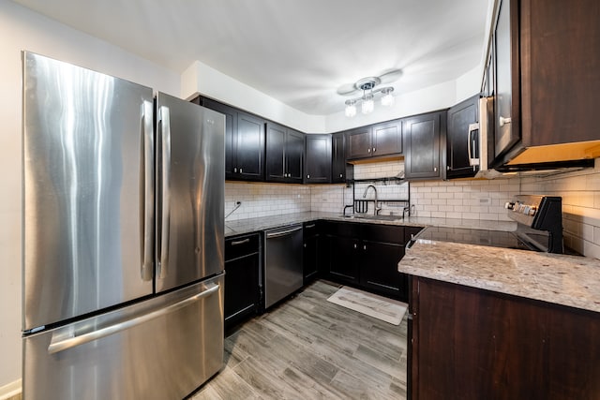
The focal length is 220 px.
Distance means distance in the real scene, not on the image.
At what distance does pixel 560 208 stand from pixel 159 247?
2.04 m

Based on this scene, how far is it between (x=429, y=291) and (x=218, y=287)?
1296 millimetres

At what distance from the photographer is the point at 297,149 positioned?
3148mm

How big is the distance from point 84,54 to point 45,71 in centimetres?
112

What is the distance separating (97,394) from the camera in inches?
40.9

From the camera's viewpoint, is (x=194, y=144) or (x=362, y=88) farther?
(x=362, y=88)

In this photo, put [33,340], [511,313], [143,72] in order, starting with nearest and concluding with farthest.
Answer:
[511,313] < [33,340] < [143,72]

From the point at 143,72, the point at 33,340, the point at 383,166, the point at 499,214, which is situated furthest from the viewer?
the point at 383,166

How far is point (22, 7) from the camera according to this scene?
1.43 meters

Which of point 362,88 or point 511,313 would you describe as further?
point 362,88

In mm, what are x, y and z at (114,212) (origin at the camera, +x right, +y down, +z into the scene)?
(-920, 61, 1072)

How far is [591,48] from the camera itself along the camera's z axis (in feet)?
2.04

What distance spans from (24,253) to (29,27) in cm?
164

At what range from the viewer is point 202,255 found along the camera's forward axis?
143 centimetres

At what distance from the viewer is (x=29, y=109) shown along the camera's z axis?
89 cm

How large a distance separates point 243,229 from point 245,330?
95cm

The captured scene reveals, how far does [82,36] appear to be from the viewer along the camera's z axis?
1.67 m

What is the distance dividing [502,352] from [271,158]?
2476 mm

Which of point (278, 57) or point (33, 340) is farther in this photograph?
point (278, 57)

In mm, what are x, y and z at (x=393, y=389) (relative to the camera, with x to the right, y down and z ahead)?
(618, 1255, 1431)

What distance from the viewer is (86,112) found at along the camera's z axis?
1003 mm

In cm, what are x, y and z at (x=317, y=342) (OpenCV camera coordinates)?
(15, 124, 187)

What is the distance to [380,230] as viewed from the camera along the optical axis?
259cm
